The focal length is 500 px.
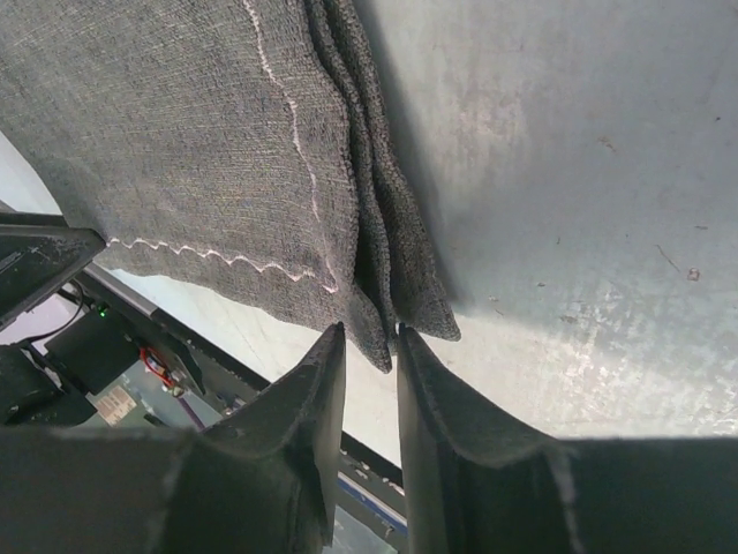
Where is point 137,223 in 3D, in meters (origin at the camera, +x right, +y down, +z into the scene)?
(-0.114, -0.026, 0.244)

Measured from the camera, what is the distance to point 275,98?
0.417ft

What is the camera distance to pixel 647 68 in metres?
0.078

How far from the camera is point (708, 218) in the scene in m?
0.086

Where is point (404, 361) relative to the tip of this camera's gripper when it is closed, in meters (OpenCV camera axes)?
(0.008, 0.004, -0.027)

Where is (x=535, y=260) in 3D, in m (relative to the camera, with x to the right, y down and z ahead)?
(0.039, -0.004, 0.118)

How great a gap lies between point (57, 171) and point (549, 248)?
0.850ft

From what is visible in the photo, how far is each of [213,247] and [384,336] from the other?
0.097 meters

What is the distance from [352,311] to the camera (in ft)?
0.501

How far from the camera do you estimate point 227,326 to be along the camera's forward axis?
11.91 inches

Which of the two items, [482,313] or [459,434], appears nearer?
[459,434]

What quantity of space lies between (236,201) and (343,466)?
22.2 cm

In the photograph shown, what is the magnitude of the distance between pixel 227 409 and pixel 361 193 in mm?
338

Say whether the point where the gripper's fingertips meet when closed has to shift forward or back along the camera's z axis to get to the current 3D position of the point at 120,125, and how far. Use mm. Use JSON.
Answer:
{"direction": "forward", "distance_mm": 47}

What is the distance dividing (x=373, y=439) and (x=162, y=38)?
21.0cm

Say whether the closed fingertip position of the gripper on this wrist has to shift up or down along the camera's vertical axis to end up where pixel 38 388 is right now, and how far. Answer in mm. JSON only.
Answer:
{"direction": "down", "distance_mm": 68}

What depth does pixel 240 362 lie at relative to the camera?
1.145 feet

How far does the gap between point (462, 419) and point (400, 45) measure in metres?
0.076

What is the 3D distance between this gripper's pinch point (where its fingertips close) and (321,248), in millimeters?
30

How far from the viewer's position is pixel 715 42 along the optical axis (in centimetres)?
7.0

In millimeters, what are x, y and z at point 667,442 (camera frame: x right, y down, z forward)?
(20, 11, 33)

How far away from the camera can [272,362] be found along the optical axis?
0.292m

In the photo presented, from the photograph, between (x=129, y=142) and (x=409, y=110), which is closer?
(x=409, y=110)

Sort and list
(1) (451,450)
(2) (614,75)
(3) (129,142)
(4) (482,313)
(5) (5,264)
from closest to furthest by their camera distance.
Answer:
1. (1) (451,450)
2. (2) (614,75)
3. (4) (482,313)
4. (3) (129,142)
5. (5) (5,264)

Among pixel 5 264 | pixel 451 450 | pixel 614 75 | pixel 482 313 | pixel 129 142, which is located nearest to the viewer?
pixel 451 450

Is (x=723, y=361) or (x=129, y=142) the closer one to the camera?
(x=723, y=361)

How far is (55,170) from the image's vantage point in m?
0.263
